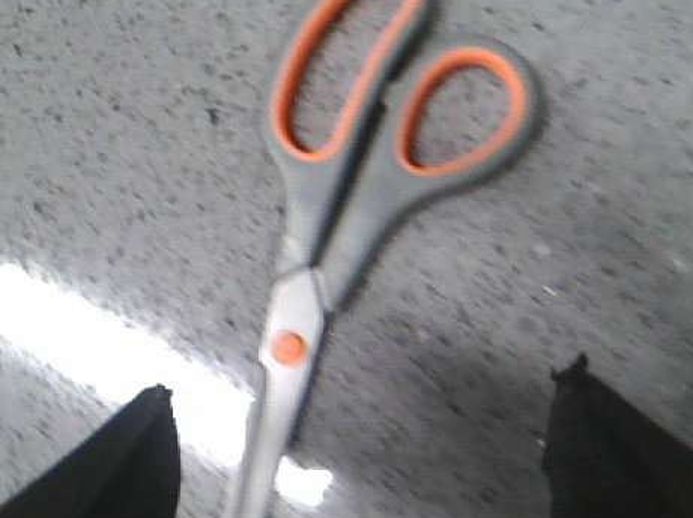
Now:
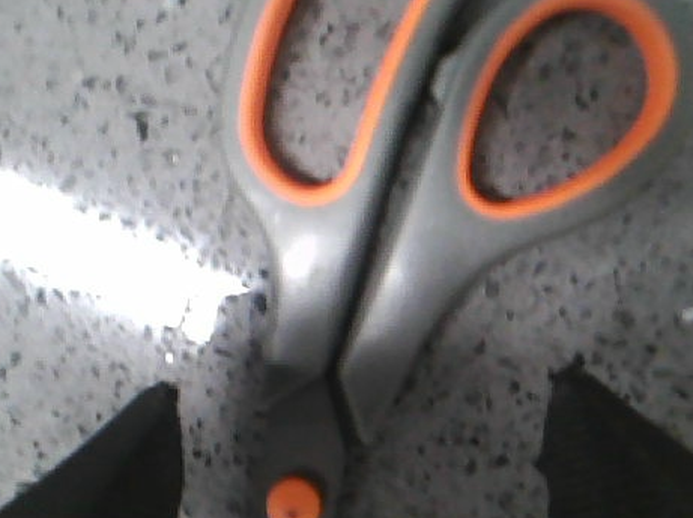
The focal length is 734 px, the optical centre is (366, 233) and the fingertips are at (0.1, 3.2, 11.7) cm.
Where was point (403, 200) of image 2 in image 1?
[363, 163]
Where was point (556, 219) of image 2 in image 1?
[456, 178]
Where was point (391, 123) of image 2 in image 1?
[359, 118]
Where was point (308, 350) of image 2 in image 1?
[301, 250]
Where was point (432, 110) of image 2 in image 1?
[383, 114]
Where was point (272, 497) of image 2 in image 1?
[272, 343]
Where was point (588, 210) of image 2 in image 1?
[475, 174]
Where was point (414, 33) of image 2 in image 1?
[374, 69]
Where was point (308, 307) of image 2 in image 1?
[303, 222]
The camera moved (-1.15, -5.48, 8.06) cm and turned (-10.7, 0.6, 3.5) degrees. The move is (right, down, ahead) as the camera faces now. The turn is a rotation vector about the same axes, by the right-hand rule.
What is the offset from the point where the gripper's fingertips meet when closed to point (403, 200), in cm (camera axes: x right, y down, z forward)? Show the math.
Match in image 1: (363, 163)
Lens distortion: small
Corrected for the turn = (363, 163) rotated by (10.7, -0.6, -3.5) degrees = (346, 21)
Parallax in y = 21 − 200 = -179 px
Pixels from centre = 21 − 233 = -212 px
Depth = (focal length × move down − pixels from centre × move ahead) ÷ parallax = (734 × (-5.48) − (-212) × 8.06) ÷ (-179) = (-4022.32 − (-1708.72)) ÷ (-179) = -2313.6 ÷ (-179) = 12.9 cm
Right of the camera = (x − centre x) × depth ÷ focal length = (403 − 366) × 12.9 ÷ 734 = 0.7 cm
Down from the camera = (y − centre y) × depth ÷ focal length = (200 − 233) × 12.9 ÷ 734 = -0.6 cm
Offset = (right, down, depth) − fingertips = (0.7, -0.6, 12.9) − (0.1, 3.2, 11.7) = (0.6, -3.8, 1.2) cm
Would the fingertips close on that exact spot? no
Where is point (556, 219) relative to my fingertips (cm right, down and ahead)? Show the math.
Match in image 1: (456, 178)
Lens distortion: small
Corrected for the turn = (456, 178) rotated by (10.7, -0.6, -3.5) degrees = (443, 31)
Parallax in y = 31 − 219 = -188 px
Pixels from centre = 31 − 233 = -202 px
Depth = (focal length × move down − pixels from centre × move ahead) ÷ parallax = (734 × (-5.48) − (-202) × 8.06) ÷ (-188) = (-4022.32 − (-1628.12)) ÷ (-188) = -2394.2 ÷ (-188) = 12.7 cm
Right of the camera = (x − centre x) × depth ÷ focal length = (556 − 366) × 12.7 ÷ 734 = 3.3 cm
Down from the camera = (y − centre y) × depth ÷ focal length = (219 − 233) × 12.7 ÷ 734 = -0.2 cm
Offset = (right, down, depth) − fingertips = (3.3, -0.2, 12.7) − (0.1, 3.2, 11.7) = (3.2, -3.4, 1.0) cm
Would the fingertips close on that exact spot? no
